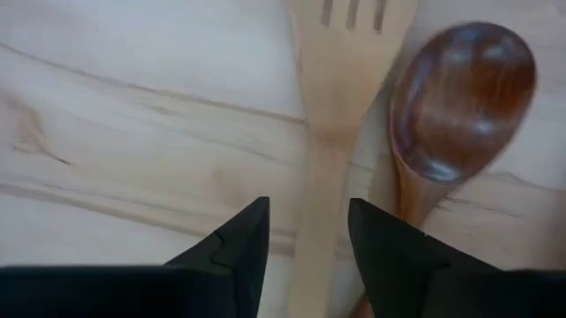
estimated depth of the slotted wooden spatula (inches) = 5.6
the dark wooden spoon width across (inches) = 2.1
